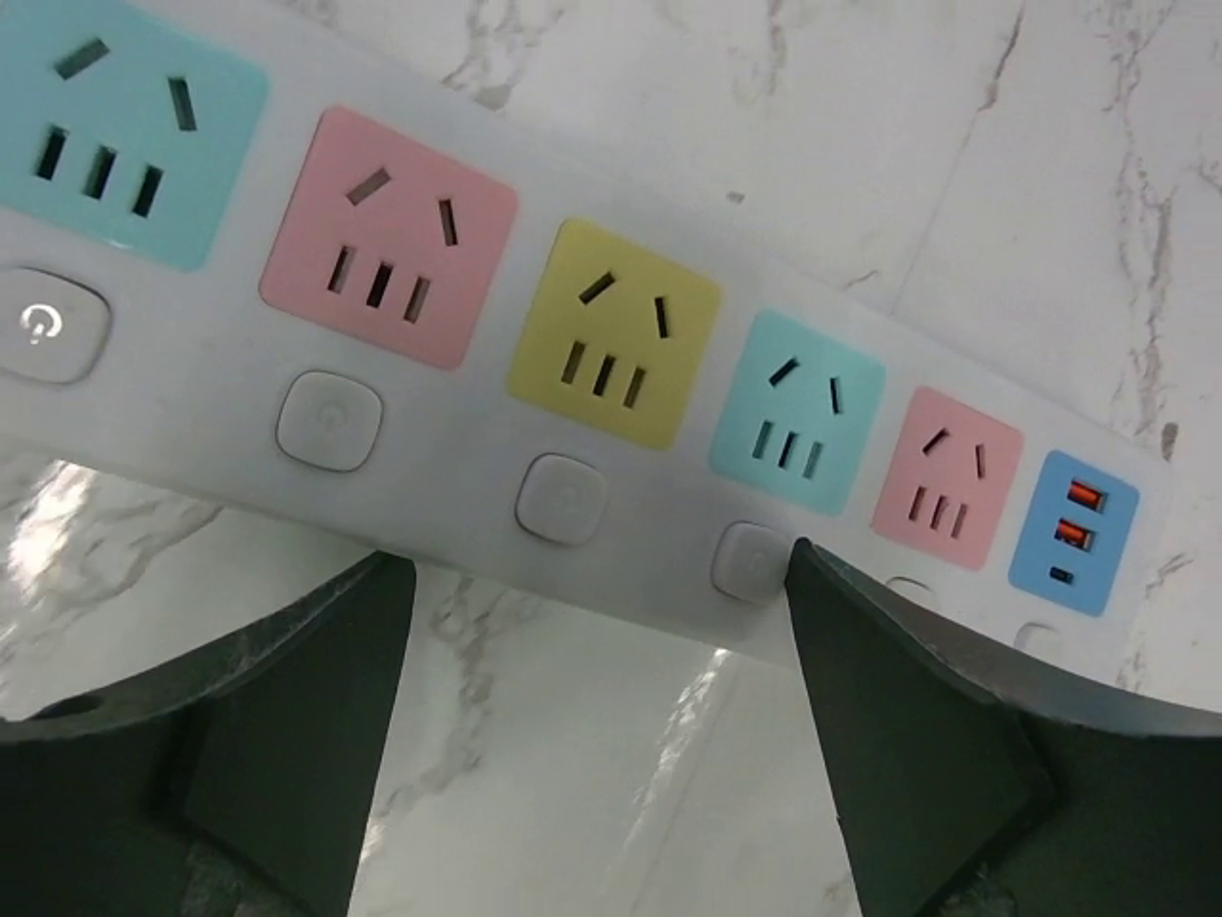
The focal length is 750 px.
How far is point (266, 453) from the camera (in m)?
0.118
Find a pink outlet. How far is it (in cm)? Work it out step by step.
Pixel: (392, 237)
Opposite edges: (290, 200), (492, 276)
Apparent size = sqrt((492 - 290)**2 + (276 - 200)**2) = 216 px
True size ~ 3.3 cm
Depth = focal length * true size / apparent size = 750 * 3.3 / 216 = 11.5 cm
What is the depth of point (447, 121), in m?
0.123
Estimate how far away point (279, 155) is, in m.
0.114
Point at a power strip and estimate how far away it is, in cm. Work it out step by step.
Pixel: (524, 373)
Opposite edges: (492, 576), (606, 176)
Apparent size = sqrt((606 - 492)**2 + (576 - 176)**2) = 416 px
True size ~ 7.4 cm
Depth = focal length * true size / apparent size = 750 * 7.4 / 416 = 13.3 cm
